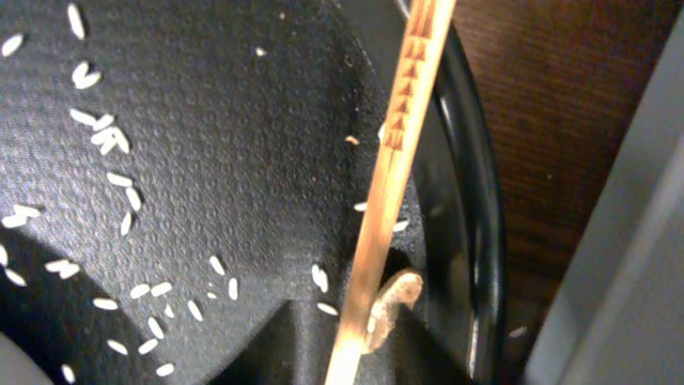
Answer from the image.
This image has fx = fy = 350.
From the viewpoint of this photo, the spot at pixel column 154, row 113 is 9.5 centimetres away.
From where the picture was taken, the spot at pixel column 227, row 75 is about 9.3 centimetres away.
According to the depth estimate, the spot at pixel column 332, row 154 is 9.9 centimetres from the camera.
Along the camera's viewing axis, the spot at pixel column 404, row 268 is 10.6 centimetres out.
